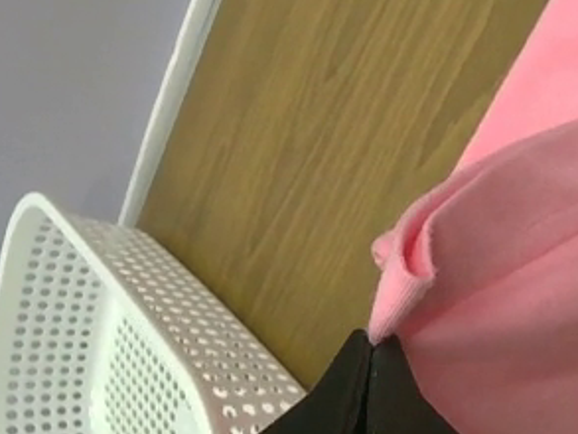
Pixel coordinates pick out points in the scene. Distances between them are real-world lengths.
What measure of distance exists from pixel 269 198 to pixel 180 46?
17.4 cm

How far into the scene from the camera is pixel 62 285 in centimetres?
62.3

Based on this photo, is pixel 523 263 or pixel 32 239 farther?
pixel 32 239

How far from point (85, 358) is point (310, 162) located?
30.8 cm

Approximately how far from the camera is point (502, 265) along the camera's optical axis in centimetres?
15.7

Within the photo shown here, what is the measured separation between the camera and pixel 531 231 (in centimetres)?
16.1

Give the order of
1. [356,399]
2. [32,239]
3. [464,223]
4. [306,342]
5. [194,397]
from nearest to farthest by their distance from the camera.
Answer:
[356,399], [464,223], [194,397], [306,342], [32,239]

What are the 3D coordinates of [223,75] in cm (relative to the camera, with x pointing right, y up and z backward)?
(-4.1, 9.3, -53.0)

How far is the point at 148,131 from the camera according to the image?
0.629m

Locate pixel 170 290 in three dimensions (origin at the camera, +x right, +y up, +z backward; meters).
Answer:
(-0.069, -0.044, -0.473)

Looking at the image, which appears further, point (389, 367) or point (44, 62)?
point (44, 62)

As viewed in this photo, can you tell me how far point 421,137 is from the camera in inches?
14.61

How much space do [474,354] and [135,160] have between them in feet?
1.724

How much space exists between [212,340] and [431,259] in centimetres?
30.3

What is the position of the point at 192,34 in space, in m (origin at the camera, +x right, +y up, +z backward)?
(-0.067, 0.131, -0.577)

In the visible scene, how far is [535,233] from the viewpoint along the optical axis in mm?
162

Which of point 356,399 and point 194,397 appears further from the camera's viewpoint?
point 194,397

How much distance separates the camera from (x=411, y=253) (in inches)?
5.69

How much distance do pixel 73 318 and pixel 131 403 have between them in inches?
3.31

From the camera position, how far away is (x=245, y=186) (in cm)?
49.9

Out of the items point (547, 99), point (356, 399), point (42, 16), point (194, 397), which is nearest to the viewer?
point (356, 399)

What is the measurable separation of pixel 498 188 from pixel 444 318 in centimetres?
3.1

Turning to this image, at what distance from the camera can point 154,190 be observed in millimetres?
606
